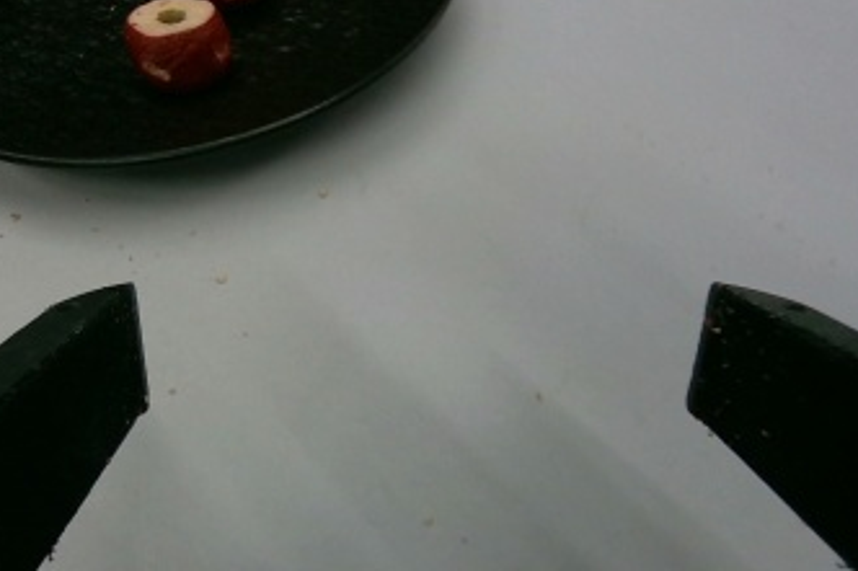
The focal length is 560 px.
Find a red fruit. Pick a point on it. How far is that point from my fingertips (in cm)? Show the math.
Where the fingertips would meet: at (407, 293), depth ≈ 11.2 cm
Red fruit: at (177, 29), depth ≈ 16.2 cm
Ahead = object depth - fingertip depth = 16.2 - 11.2 = 5.0 cm
Right of the fingertips ≈ -6.3 cm
Down from the fingertips ≈ -7.3 cm
Straight-line distance = sqrt(ahead^2 + right^2 + down^2) = sqrt(5.0^2 + (-6.3)^2 + (-7.3)^2) = 10.9 cm
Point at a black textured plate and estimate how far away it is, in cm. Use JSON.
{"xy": [1, 65], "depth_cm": 18.5}
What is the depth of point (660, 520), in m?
0.117
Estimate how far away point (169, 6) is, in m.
0.173
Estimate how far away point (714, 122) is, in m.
0.179
